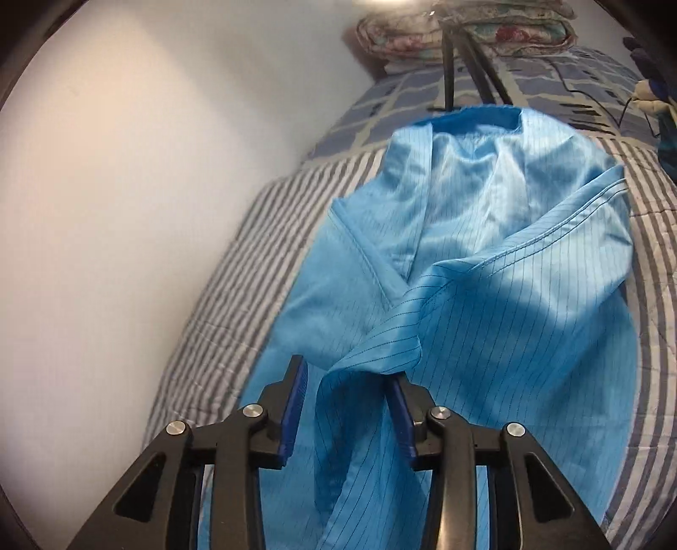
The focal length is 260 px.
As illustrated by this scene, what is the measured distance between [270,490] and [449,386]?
14.7 cm

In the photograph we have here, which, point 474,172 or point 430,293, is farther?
point 474,172

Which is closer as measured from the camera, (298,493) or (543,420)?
(543,420)

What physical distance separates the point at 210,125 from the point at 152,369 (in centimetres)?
48.9

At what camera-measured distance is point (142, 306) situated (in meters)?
0.358

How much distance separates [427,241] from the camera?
0.183m

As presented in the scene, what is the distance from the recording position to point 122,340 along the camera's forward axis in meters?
0.327

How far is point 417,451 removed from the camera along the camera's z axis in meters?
0.061

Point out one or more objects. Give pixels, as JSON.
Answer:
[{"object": "sleeve", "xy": [528, 270]}]

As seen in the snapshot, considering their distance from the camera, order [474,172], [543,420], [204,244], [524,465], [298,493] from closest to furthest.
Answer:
[524,465] < [543,420] < [298,493] < [474,172] < [204,244]

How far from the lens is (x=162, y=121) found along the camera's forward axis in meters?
0.324

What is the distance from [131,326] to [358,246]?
0.410 meters

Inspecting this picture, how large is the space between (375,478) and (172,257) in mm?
459

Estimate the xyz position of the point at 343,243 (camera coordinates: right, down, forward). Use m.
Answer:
(0.003, -0.040, 0.224)

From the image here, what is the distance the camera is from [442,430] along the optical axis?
0.065 metres

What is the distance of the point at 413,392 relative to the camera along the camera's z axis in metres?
0.086

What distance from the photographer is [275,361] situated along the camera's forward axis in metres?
0.205

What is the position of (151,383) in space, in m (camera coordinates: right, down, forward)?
(-0.348, 0.171, 0.364)
